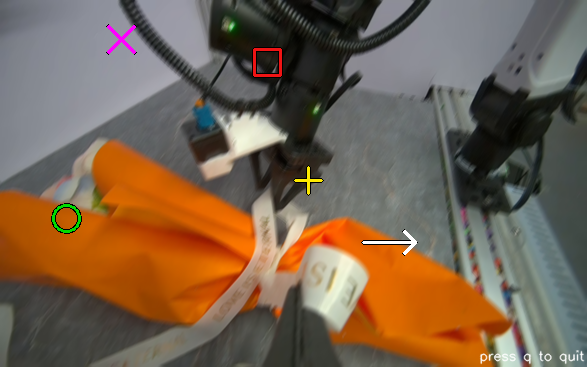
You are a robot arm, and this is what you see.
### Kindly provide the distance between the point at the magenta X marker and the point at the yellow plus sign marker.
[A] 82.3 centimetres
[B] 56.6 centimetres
B

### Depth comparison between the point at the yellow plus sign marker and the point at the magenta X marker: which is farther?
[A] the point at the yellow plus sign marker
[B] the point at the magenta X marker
B

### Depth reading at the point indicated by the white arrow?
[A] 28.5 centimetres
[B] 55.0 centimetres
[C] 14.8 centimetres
A

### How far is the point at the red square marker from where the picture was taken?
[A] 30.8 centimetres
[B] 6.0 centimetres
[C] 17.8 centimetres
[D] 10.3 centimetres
C

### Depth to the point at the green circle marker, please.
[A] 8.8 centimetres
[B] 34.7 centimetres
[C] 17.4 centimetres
C

